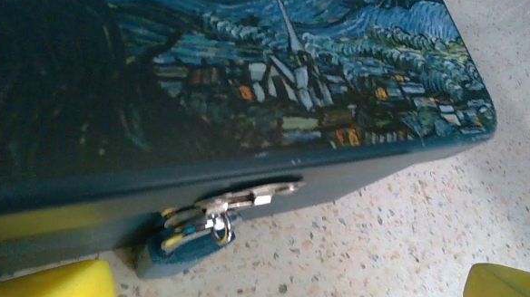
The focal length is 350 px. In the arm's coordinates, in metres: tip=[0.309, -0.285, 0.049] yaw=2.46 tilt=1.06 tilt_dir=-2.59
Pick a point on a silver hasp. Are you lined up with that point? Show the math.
Silver hasp: pixel (257, 197)
Going straight down, the gripper lands at: (232, 294)
Error right in the picture ≈ -0.022 m (as if seen from straight overhead; perspective puts the point's pixel right of the landing spot)
Error up in the picture ≈ 0.011 m
Picture right, in the arm's axes = (cos(yaw), sin(yaw)) = (cos(2.46), sin(2.46)) = (-0.777, 0.630)
Picture up, in the arm's axes = (-sin(yaw), cos(yaw)) = (-0.630, -0.777)
Move = error right · picture right + error up · picture up = -0.022 · (-0.777, 0.630) + 0.011 · (-0.630, -0.777) = (0.010, -0.022) m
Goal = tip + move = (0.309, -0.285) + (0.010, -0.022) = (0.319, -0.307) m
Distance to move = √(0.010² + (-0.022)²) = 0.024 m
Lined up (within 0.02 m)? 0.024 ≥ 0.02, so no
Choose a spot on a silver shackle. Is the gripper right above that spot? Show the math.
Silver shackle: pixel (173, 242)
Going straight down, the gripper lands at: (232, 294)
Error right in the picture ≈ -0.031 m
Error up in the picture ≈ 0.007 m
Picture right, in the arm's axes = (cos(yaw), sin(yaw)) = (cos(2.46), sin(2.46)) = (-0.777, 0.630)
Picture up, in the arm's axes = (-sin(yaw), cos(yaw)) = (-0.630, -0.777)
Move = error right · picture right + error up · picture up = -0.031 · (-0.777, 0.630) + 0.007 · (-0.630, -0.777) = (0.020, -0.025) m
Goal = tip + move = (0.309, -0.285) + (0.020, -0.025) = (0.329, -0.310) m
Distance to move = √(0.020² + (-0.025)²) = 0.032 m
Lined up (within 0.02 m)? 0.032 ≥ 0.02, so no
